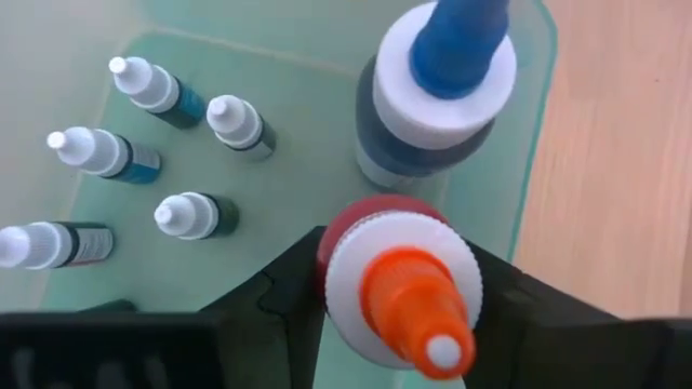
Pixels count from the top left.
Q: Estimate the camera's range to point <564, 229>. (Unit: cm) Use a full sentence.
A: The z-distance from the camera to point <564, 229> is 15.7cm.
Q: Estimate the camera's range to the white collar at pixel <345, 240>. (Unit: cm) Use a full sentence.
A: The z-distance from the camera to the white collar at pixel <345, 240> is 7.0cm.
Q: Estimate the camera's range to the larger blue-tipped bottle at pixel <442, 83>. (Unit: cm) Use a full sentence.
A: The z-distance from the camera to the larger blue-tipped bottle at pixel <442, 83> is 6.4cm.
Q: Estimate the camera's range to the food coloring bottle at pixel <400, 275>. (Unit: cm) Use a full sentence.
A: The z-distance from the camera to the food coloring bottle at pixel <400, 275> is 5.9cm.
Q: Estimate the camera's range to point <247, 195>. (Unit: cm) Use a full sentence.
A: The z-distance from the camera to point <247, 195> is 16.5cm.
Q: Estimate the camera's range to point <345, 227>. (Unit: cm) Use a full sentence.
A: The z-distance from the camera to point <345, 227> is 8.6cm.
